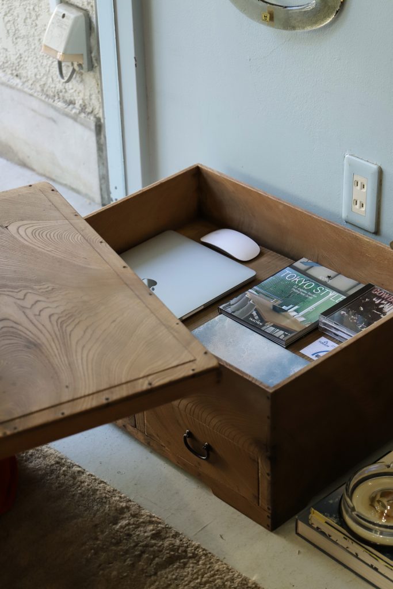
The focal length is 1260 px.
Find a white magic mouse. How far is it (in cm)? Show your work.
Position in the image: (232, 244)
Edge pixels: (203, 235), (259, 252)
Size in pixels = √((259 − 203)² + (252 − 235)²) = 59 px
Actual size ≈ 8.3 cm
Distance from the camera = focal length × actual size ÷ size in pixels = 1260 × 8.3 ÷ 59 = 177.3 cm
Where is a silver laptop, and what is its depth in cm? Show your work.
Position in the image: (185, 272)
Edge pixels: (121, 255), (247, 281)
Size in pixels = √((247 − 121)² + (281 − 255)²) = 129 px
Actual size ≈ 17.9 cm
Distance from the camera = focal length × actual size ÷ size in pixels = 1260 × 17.9 ÷ 129 = 174.8 cm
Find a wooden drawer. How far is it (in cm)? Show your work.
Position in the image: (218, 454)
Edge pixels: (147, 412), (258, 487)
Size in pixels = √((258 − 147)² + (487 − 412)²) = 134 px
Actual size ≈ 17.3 cm
Distance from the camera = focal length × actual size ÷ size in pixels = 1260 × 17.3 ÷ 134 = 162.7 cm
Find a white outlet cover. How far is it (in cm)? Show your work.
Position in the image: (371, 192)
Edge pixels: (359, 157), (366, 230)
Size in pixels = √((366 − 359)² + (230 − 157)²) = 73 px
Actual size ≈ 9.8 cm
Distance from the camera = focal length × actual size ÷ size in pixels = 1260 × 9.8 ÷ 73 = 169.2 cm
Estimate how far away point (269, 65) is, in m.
1.72
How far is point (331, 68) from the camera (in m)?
1.64
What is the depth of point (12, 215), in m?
1.56
